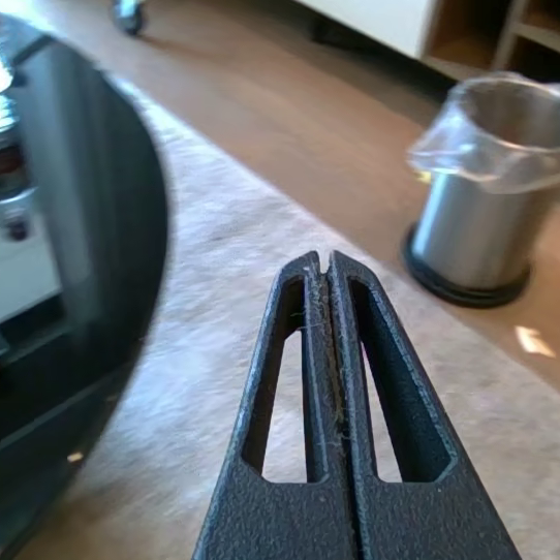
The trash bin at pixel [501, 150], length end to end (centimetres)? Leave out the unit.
36.2
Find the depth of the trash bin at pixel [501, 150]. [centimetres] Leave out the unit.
91.4
